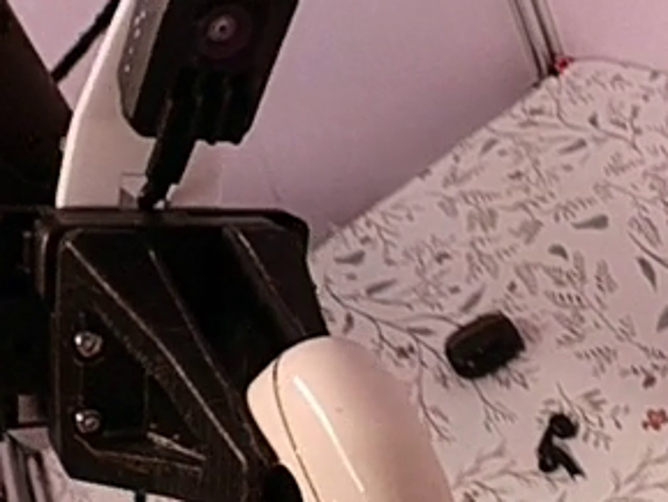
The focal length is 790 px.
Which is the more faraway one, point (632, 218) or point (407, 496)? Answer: point (632, 218)
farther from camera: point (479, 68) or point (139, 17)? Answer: point (479, 68)
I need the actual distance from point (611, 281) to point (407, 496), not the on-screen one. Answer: 465 mm
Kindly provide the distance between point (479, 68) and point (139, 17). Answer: 725 mm
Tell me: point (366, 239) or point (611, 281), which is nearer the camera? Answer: point (611, 281)
